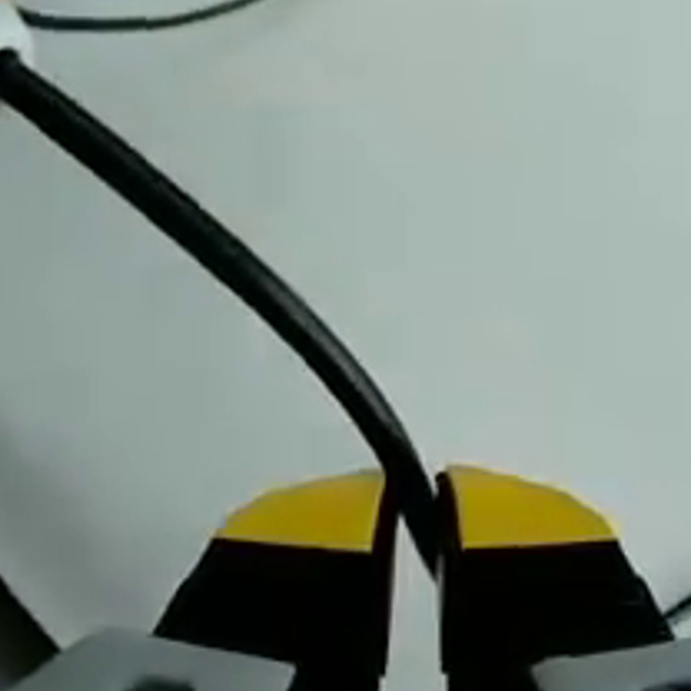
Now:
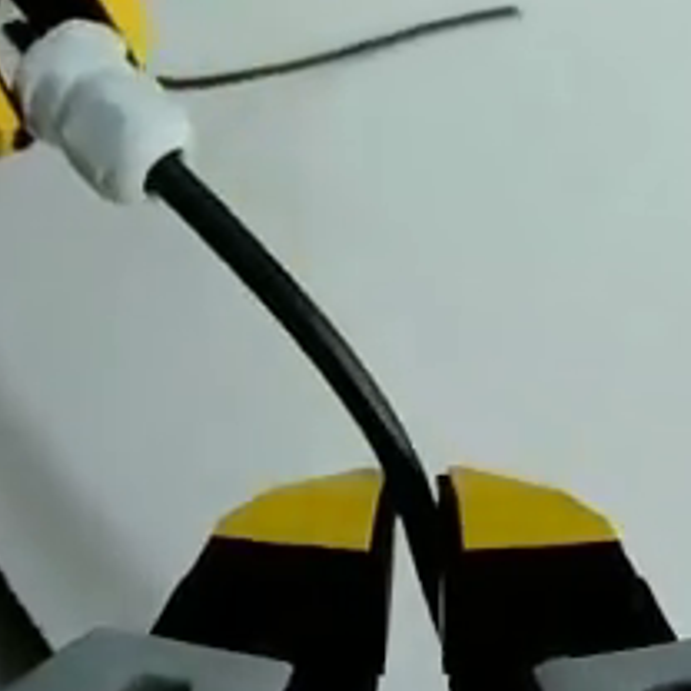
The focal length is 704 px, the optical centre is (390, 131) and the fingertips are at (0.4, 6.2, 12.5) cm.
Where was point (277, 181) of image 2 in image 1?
[213, 127]
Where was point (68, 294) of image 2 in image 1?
[27, 280]
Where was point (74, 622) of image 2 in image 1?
[73, 617]
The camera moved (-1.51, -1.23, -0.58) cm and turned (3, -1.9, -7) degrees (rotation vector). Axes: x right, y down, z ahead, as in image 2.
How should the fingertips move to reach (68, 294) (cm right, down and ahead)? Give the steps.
Same point in image 1: (27, 280)
Lens distortion: too large to triangulate
Depth by eye ~ 28.2 cm
Right of the camera ~ -14.3 cm
Down from the camera ~ 7.2 cm
Offset = (right, down, depth) - fingertips = (-14.3, 7.2, 28.2) - (0.4, 6.2, 12.5) = (-14.7, 1.0, 15.7) cm
Between the fingers? no
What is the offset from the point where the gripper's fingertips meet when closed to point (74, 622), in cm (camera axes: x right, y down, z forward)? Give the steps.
Same point in image 1: (73, 617)
Lens distortion: too large to triangulate
Depth by eye ~ 18.2 cm
Right of the camera ~ -11.0 cm
Down from the camera ~ 17.1 cm
Offset = (right, down, depth) - fingertips = (-11.0, 17.1, 18.2) - (0.4, 6.2, 12.5) = (-11.4, 10.9, 5.7) cm
Between the fingers? no
